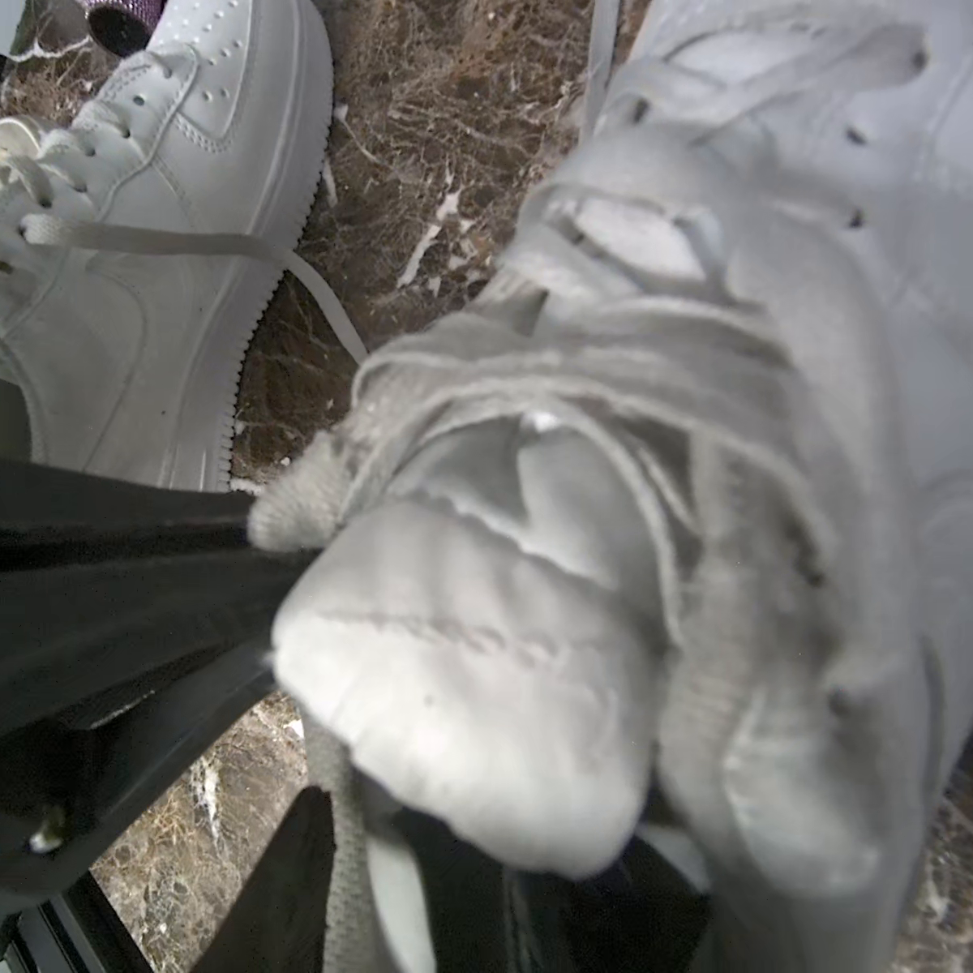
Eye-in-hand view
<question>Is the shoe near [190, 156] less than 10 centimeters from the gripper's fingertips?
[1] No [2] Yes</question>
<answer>1</answer>
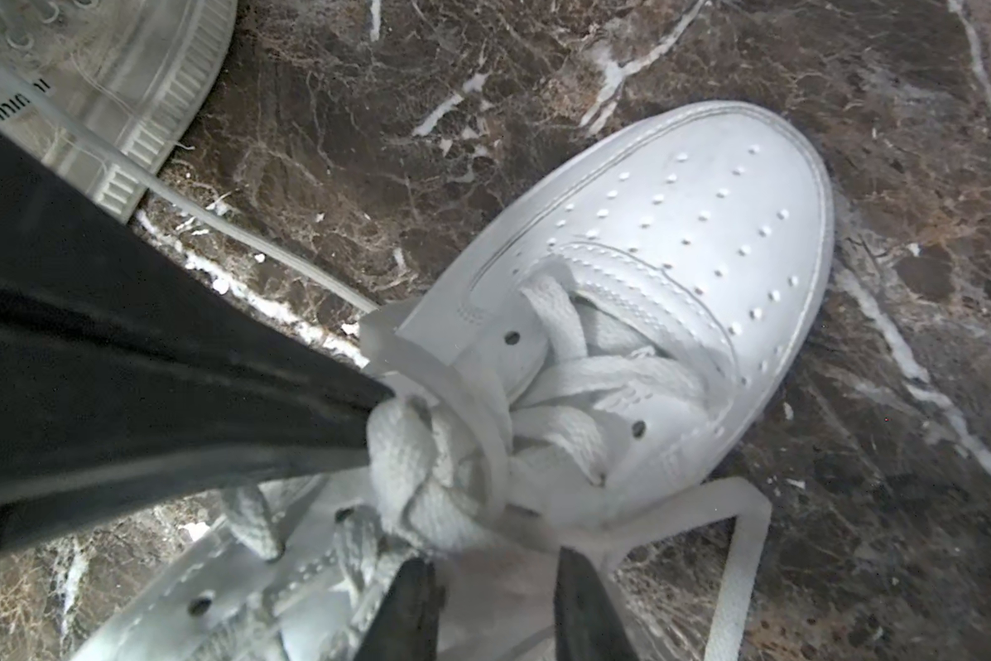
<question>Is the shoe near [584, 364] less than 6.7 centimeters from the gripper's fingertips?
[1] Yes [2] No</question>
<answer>1</answer>
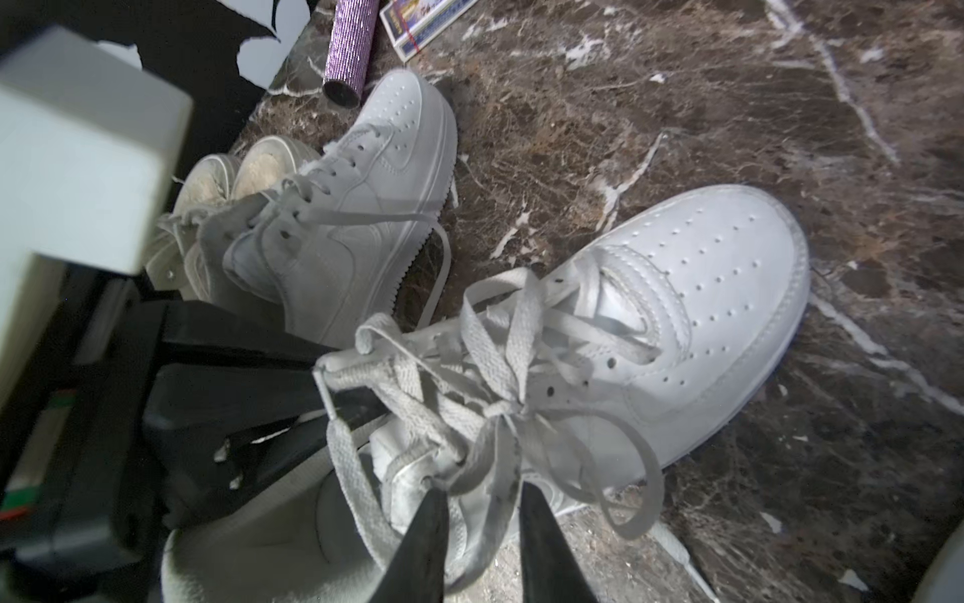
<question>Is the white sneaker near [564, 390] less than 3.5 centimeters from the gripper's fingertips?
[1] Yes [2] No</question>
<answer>2</answer>
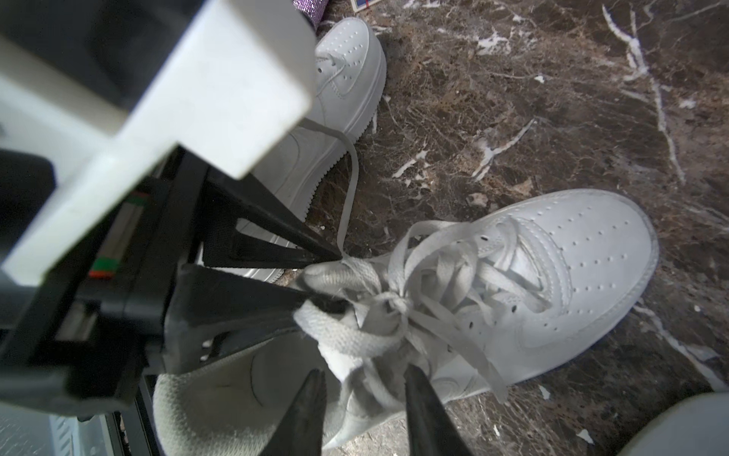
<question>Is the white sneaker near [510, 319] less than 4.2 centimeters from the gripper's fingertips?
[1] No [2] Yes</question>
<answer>1</answer>
